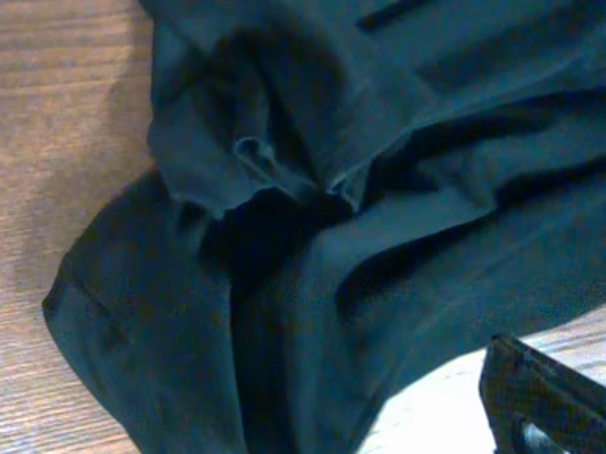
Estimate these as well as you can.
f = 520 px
### Does the dark garment at (445, 136) lie on the left-hand or right-hand side of the gripper?
Right.

### Determine if the end effector, advanced 20 centimetres along its pointing direction, would still be short of the dark garment at (445, 136). Write 1 for yes and 0 for no.
0

